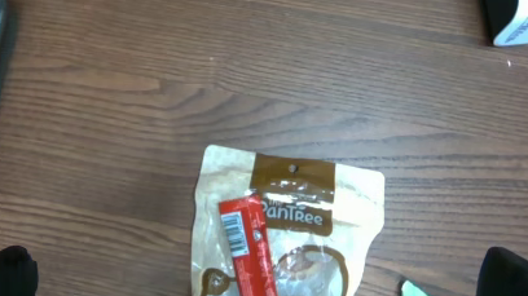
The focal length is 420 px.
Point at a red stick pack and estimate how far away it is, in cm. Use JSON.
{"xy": [242, 212], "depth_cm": 32.5}
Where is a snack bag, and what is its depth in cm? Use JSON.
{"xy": [322, 197], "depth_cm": 34.1}
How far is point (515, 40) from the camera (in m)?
0.374
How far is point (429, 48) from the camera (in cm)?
38.5
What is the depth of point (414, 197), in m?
0.362
